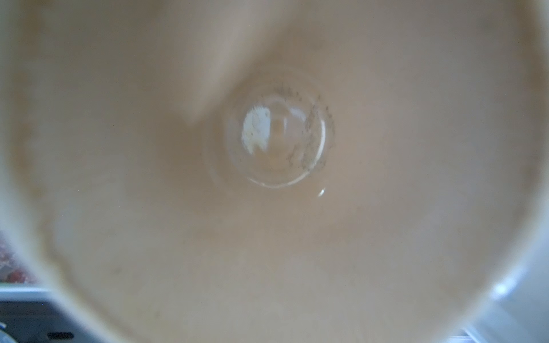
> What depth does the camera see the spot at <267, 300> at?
72 millimetres or so.
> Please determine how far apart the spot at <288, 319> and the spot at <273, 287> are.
It comes to 14 millimetres.
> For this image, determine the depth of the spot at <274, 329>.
It's about 62 millimetres away.
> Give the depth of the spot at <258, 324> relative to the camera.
63 millimetres.
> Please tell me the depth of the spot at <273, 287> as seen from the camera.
77 millimetres or so.
